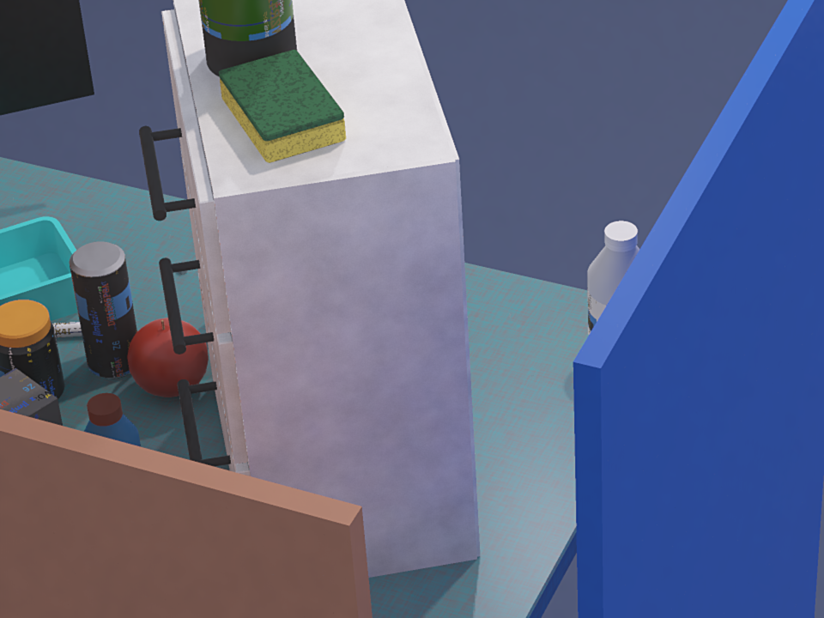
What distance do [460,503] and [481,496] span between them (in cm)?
11.0

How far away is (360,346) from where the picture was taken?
2.013 m

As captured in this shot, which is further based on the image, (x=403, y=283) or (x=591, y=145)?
(x=591, y=145)

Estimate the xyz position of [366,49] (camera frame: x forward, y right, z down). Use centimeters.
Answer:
(204.9, -3.8, -21.5)

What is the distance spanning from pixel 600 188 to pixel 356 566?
7.755 feet

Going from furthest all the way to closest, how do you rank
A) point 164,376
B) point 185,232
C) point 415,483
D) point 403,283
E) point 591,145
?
point 591,145
point 185,232
point 164,376
point 415,483
point 403,283

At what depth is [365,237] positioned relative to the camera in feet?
6.384

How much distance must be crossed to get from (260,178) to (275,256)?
6.6cm

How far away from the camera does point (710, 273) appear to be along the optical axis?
1.891m

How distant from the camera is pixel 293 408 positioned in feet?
6.697

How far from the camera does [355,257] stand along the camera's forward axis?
195.6cm

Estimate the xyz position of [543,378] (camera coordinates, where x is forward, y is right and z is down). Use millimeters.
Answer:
(2373, 126, 66)

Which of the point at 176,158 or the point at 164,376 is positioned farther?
the point at 176,158

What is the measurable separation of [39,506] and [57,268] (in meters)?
0.791

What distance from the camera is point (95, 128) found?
420.7 cm

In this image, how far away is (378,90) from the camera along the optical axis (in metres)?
2.000

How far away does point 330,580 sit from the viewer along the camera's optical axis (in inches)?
66.78

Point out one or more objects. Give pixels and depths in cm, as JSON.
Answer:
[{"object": "sponge", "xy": [282, 106], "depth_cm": 194.2}]
